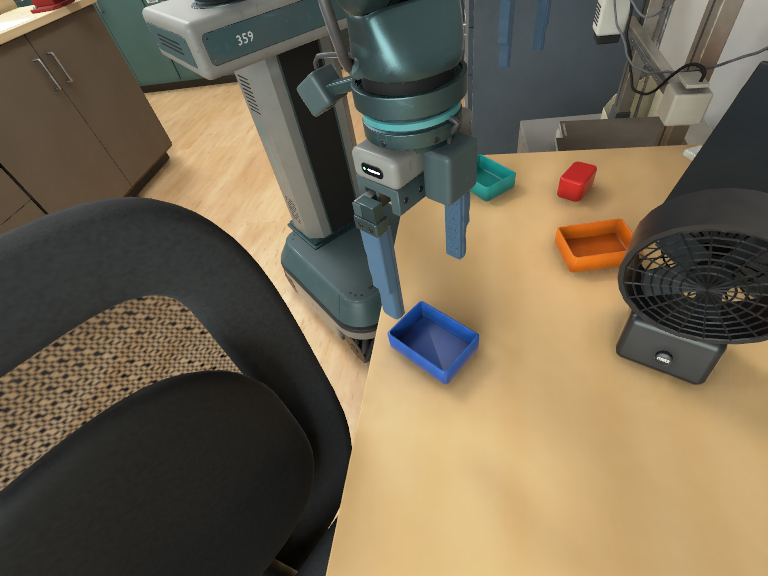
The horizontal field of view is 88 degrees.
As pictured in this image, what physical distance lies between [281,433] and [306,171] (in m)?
0.931

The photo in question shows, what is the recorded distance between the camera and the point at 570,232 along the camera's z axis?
522 mm

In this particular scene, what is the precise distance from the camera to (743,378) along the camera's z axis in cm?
37.7

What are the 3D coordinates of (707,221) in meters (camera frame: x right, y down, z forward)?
(0.236, -0.048, 0.287)

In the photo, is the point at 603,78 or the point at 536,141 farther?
the point at 603,78

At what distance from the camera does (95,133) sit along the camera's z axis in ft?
6.503

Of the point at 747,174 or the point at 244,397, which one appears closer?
the point at 244,397

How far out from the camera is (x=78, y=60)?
1899mm

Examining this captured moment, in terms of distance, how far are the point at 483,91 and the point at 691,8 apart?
1.994 ft

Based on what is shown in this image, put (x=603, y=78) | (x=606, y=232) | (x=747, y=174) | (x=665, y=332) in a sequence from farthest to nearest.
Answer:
1. (x=603, y=78)
2. (x=606, y=232)
3. (x=747, y=174)
4. (x=665, y=332)

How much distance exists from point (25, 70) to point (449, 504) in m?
2.330

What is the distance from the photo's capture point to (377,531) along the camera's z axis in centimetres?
33.5

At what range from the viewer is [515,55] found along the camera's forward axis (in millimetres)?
1358

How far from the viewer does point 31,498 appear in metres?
0.231

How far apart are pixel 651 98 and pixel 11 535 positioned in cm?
140.4

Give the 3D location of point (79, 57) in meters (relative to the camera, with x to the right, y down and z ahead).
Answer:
(-1.472, -1.115, 1.904)

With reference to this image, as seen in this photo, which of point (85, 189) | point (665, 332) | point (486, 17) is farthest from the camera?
point (85, 189)

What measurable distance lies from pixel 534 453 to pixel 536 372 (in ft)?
0.278

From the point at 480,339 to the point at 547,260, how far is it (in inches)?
6.12

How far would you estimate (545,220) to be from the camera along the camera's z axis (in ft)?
1.862

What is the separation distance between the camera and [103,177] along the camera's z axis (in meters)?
2.023

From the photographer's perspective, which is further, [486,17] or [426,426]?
[486,17]

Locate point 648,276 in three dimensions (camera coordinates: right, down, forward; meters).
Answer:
(0.244, -0.011, 0.363)
